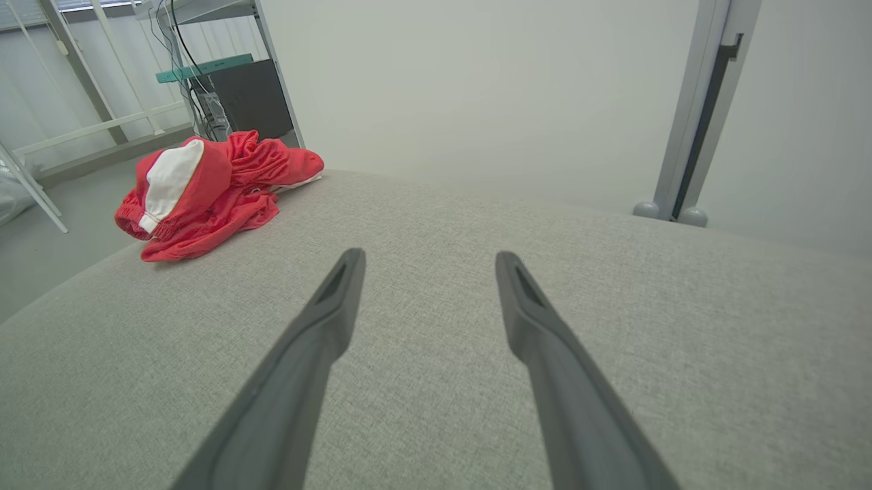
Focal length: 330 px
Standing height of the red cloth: 9.8 cm
